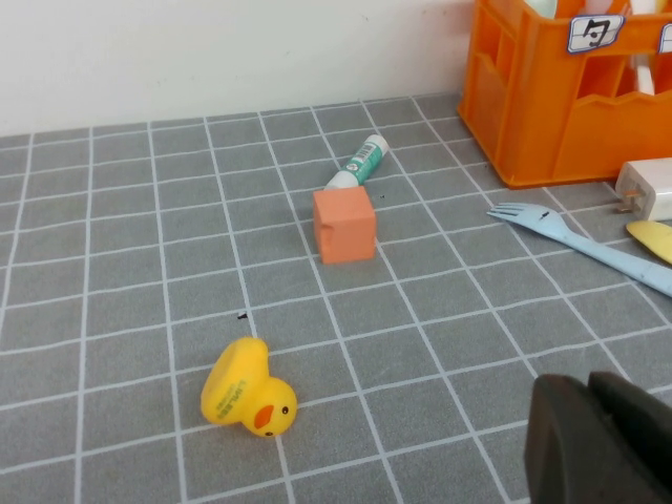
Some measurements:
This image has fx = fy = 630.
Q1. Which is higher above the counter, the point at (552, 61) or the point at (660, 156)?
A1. the point at (552, 61)

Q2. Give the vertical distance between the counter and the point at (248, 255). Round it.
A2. 0 in

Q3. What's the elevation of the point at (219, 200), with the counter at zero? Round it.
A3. 0 in

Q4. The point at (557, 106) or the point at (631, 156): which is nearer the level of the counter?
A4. the point at (631, 156)

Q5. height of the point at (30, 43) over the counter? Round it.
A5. 3 in

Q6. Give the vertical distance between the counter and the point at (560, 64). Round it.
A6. 4 in

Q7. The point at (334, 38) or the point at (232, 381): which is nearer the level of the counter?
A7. the point at (232, 381)

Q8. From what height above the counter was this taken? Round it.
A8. 11 in

